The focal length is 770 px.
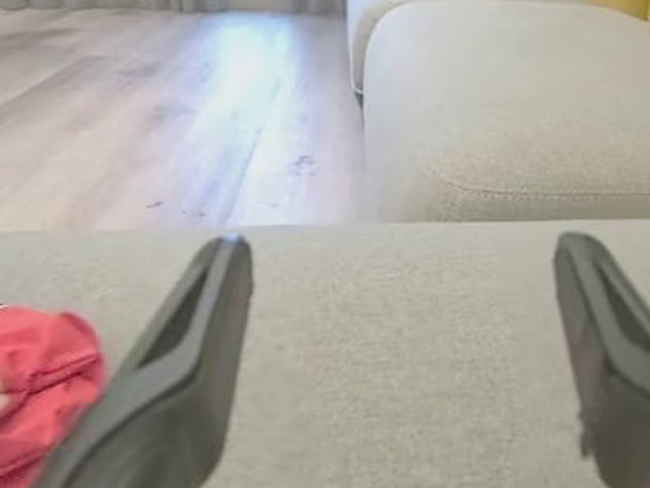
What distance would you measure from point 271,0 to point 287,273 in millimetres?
3574

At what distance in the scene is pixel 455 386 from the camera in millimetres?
311

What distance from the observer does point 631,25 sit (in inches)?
51.09

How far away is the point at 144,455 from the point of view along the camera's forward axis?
0.074m

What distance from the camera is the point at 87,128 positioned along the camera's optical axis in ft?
6.471

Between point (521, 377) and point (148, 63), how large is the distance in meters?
2.550

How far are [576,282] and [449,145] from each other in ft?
2.140

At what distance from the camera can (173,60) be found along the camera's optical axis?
8.961 ft

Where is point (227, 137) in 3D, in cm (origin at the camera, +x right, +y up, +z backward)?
(-23.6, 26.3, -190.9)

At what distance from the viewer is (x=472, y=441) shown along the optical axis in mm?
281

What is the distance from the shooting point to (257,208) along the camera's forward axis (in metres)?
1.493

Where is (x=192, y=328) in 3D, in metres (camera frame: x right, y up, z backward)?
(-0.014, -0.009, -0.087)

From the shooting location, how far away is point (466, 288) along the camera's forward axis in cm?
38.9

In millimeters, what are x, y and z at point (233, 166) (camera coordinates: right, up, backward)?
(-198, 173, -1714)

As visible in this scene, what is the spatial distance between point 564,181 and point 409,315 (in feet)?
1.138

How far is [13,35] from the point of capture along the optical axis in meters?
3.143

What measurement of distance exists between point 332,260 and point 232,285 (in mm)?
333

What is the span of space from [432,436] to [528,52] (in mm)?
840
